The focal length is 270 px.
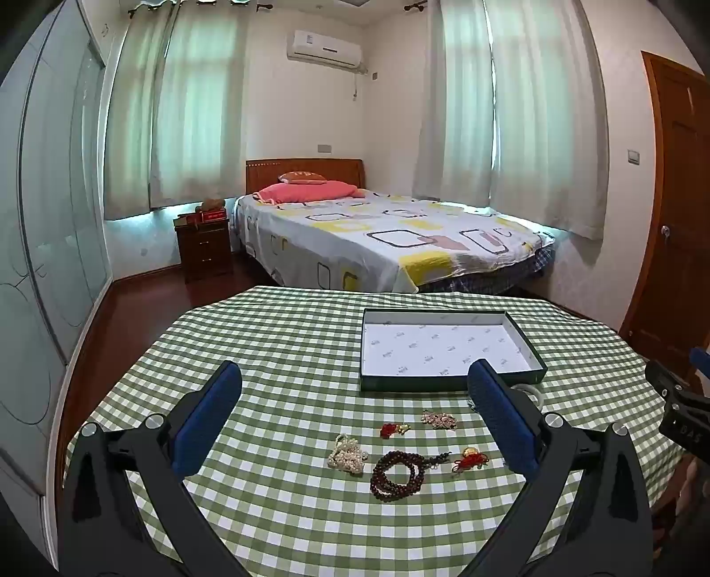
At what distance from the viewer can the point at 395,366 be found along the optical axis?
45.4cm

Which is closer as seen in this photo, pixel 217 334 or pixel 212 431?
pixel 212 431

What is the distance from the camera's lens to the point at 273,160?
235.6cm

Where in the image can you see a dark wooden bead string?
(394,475)

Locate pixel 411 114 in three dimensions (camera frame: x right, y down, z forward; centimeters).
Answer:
(53.9, -165.1, 222.0)

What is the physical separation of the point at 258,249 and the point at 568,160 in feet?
7.085

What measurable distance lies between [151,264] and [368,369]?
2.461 m

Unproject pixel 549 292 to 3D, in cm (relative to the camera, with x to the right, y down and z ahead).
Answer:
(137.9, 4.4, 159.6)

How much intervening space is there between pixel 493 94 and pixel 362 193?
148.5 centimetres

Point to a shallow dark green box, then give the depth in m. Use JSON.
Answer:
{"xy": [448, 381], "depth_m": 0.381}

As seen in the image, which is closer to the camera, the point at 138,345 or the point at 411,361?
the point at 411,361

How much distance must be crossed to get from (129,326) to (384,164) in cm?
274.9

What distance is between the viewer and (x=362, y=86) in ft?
8.471

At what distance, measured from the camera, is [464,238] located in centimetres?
113.9

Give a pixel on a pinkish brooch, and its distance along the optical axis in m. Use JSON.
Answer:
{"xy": [439, 418], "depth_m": 0.340}

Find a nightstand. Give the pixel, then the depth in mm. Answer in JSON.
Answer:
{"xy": [204, 248], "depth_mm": 1955}

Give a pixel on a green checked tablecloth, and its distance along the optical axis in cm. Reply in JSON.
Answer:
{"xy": [289, 355], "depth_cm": 47.4}

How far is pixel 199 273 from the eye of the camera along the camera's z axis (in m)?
2.005

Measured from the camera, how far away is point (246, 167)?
2212 millimetres

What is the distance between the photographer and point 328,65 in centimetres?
226.5

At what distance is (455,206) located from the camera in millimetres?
2060

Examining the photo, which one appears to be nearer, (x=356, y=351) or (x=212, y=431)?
(x=212, y=431)
